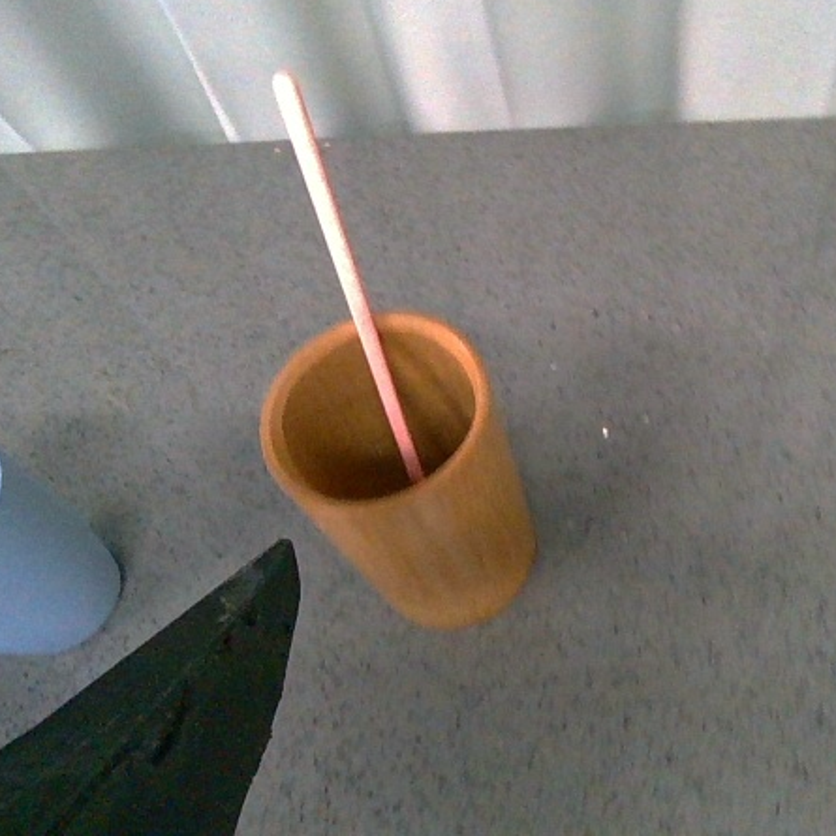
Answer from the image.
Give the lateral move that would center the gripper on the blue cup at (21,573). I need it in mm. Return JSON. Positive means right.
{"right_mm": -212}
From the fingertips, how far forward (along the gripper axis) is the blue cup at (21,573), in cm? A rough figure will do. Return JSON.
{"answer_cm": 14}
